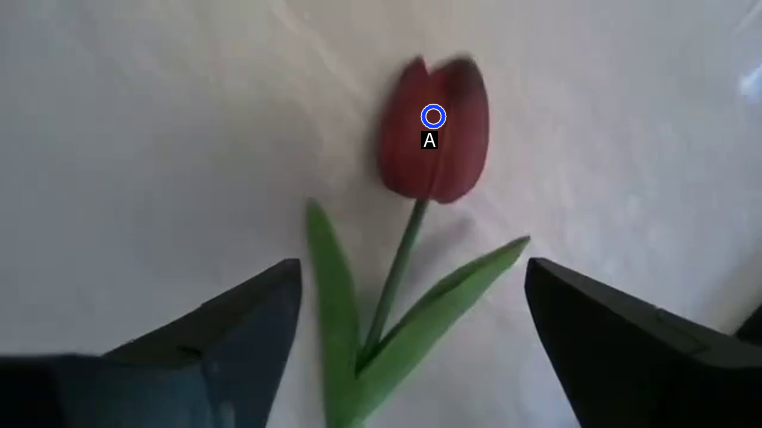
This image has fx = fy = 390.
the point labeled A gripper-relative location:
Right: 0 inches / up: 2 inches / forward: 2 inches.
